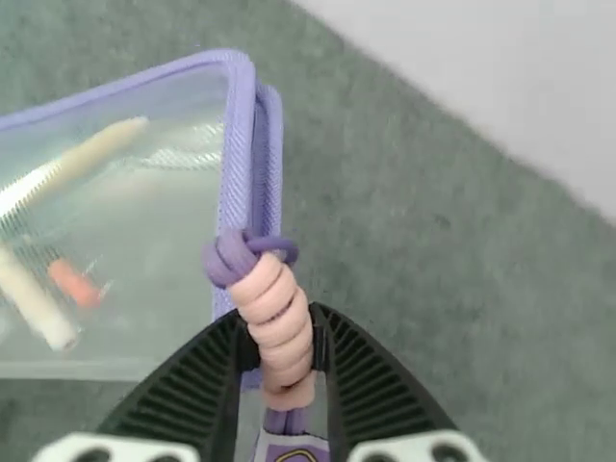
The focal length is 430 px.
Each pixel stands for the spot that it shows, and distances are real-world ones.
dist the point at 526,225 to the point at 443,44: 15.5 centimetres
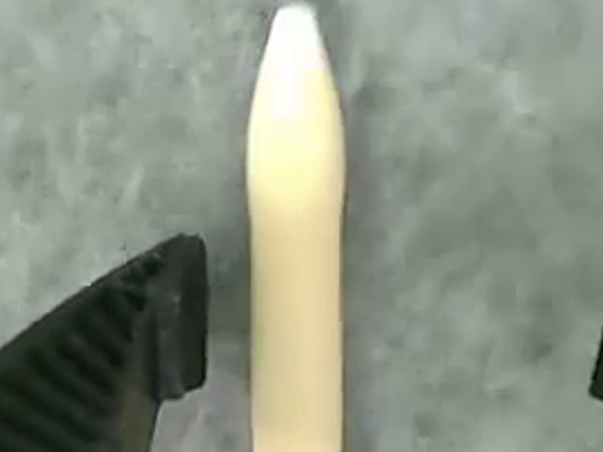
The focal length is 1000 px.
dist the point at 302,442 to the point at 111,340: 3.2 centimetres
